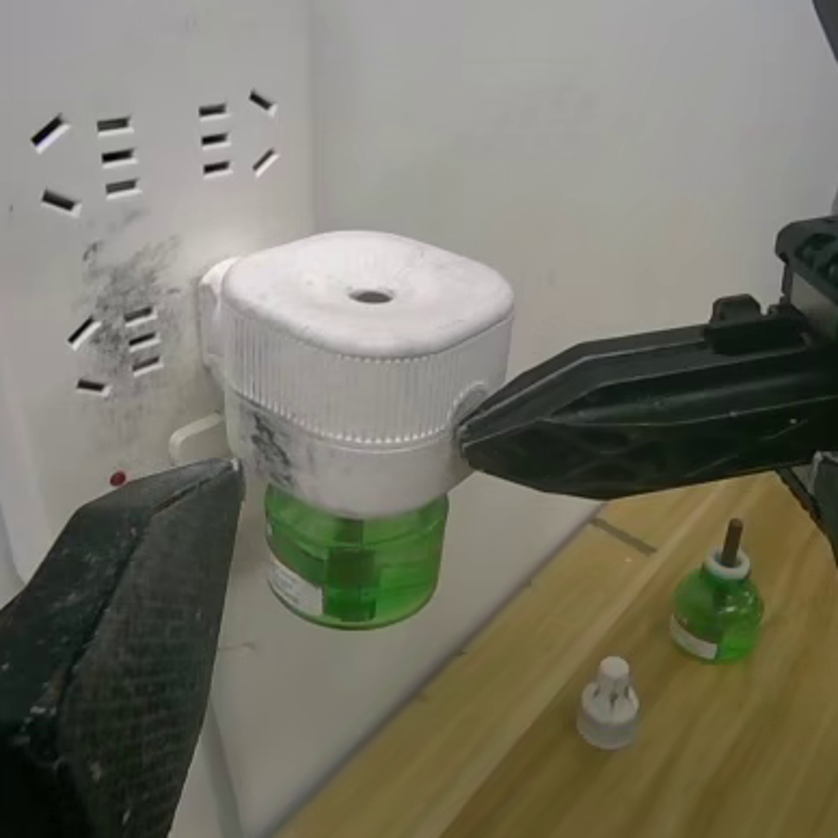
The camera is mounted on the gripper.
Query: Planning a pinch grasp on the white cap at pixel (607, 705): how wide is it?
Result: Approximately 2.7 centimetres.
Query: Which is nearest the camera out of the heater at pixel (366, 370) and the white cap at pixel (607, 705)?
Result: The heater, it seems.
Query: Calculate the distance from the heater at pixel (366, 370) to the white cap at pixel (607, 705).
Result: I get 27.4 centimetres.
